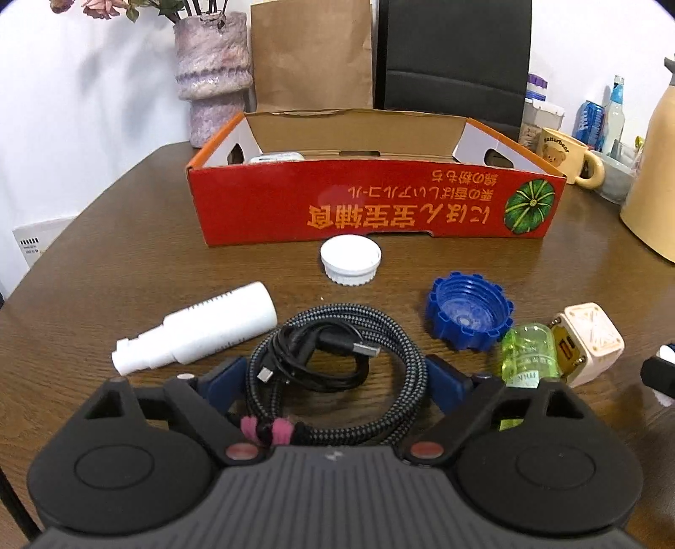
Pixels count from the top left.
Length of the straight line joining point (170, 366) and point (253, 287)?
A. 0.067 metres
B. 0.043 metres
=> A.
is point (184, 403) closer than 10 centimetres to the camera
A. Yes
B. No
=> A.
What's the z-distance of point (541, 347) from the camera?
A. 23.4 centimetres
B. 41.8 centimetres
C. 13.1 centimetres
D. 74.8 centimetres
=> C.
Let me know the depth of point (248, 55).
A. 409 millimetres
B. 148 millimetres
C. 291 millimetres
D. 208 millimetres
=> A.
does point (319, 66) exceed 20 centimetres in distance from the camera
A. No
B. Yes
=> B.
